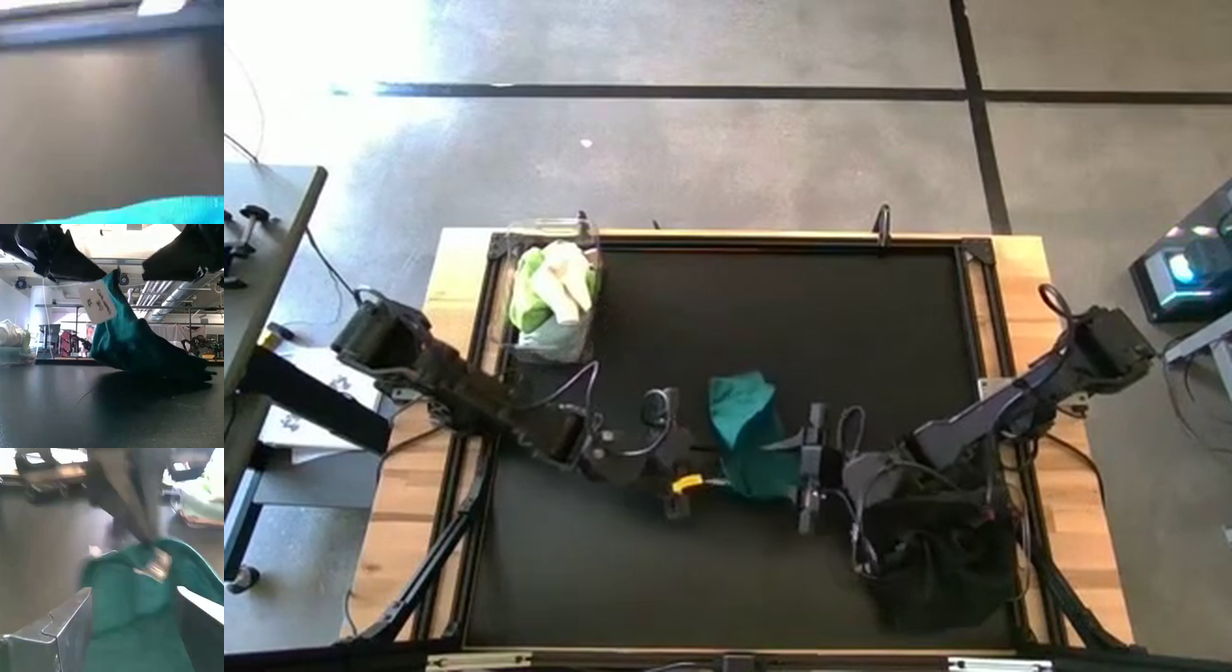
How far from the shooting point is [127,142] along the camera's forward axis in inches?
16.06

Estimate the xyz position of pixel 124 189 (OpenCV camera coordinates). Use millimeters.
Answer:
(9, 55, 360)

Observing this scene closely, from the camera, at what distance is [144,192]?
0.350 m

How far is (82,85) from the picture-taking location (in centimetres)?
51.1

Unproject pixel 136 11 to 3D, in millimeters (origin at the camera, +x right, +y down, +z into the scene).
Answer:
(31, -113, 594)

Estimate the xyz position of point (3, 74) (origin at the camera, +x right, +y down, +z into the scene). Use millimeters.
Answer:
(-112, -37, 579)

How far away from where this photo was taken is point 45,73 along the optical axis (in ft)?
1.824

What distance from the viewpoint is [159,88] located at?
0.465 meters

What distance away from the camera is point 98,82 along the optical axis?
505mm

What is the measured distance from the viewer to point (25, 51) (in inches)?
24.30

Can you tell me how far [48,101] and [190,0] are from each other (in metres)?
0.197

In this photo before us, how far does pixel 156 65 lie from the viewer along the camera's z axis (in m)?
0.504

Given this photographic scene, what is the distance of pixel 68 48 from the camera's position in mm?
591

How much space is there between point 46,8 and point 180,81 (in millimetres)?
281

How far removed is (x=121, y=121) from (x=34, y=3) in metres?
0.325
